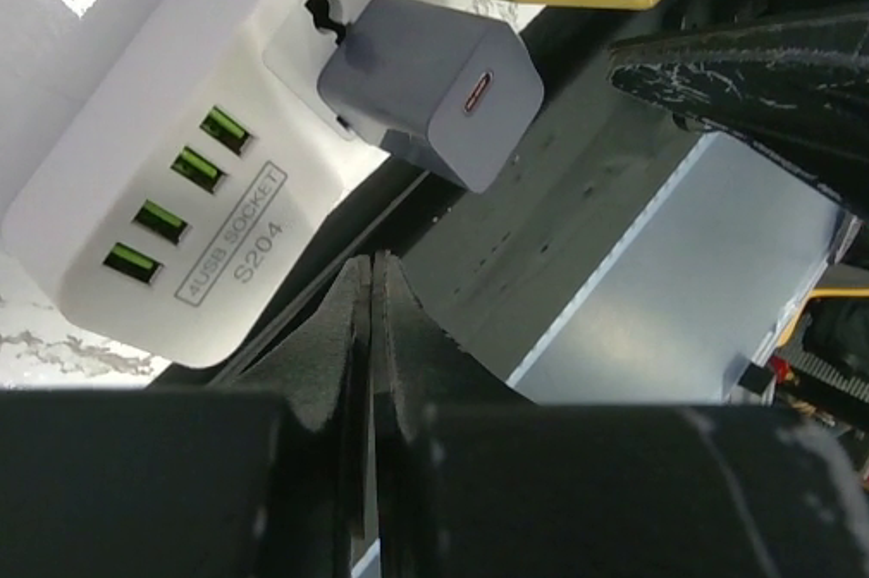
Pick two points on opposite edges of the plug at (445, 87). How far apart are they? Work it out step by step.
True size ≈ 4.2 cm
Opposite edges: (345, 41), (528, 125)
Size in the image = sqrt((528 - 345)^2 + (125 - 41)^2) = 201 px
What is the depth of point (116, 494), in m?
0.031
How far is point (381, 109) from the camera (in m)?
0.131
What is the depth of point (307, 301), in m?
0.217
